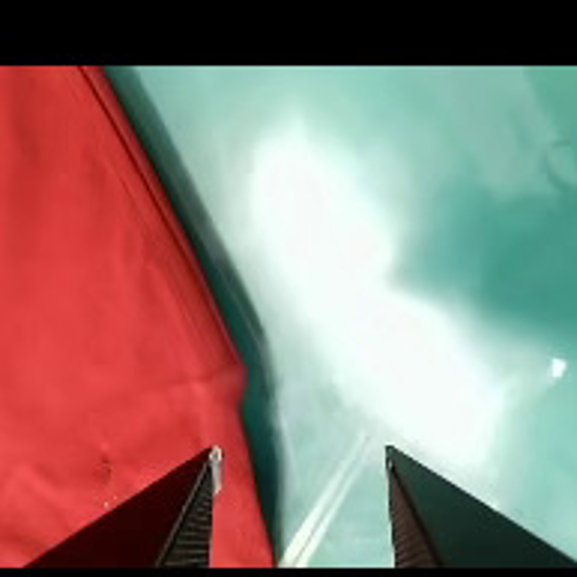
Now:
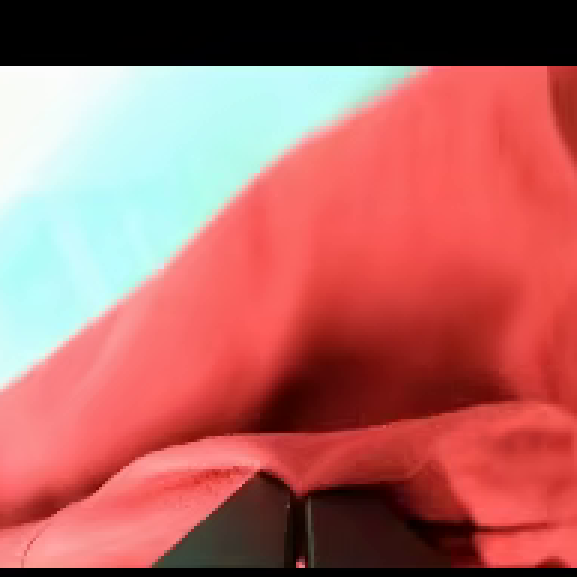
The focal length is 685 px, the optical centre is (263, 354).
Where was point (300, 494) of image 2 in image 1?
on the gripper
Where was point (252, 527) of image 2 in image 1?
on the gripper
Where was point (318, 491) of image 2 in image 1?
on the gripper
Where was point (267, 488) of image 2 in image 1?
on the gripper
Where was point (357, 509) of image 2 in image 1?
on the gripper
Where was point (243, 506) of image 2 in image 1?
on the gripper
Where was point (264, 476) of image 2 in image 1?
on the gripper
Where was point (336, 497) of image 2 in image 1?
on the gripper
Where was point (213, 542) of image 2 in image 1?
on the gripper
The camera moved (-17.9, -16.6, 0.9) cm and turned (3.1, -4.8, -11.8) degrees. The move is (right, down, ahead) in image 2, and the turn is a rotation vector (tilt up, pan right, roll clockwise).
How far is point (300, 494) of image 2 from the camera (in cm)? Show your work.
In image 1: it moves with the camera, so can't triangulate
Estimated depth ≈ 13.9 cm
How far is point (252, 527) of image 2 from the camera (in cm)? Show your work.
In image 1: it moves with the camera, so can't triangulate
Estimated depth ≈ 11.9 cm
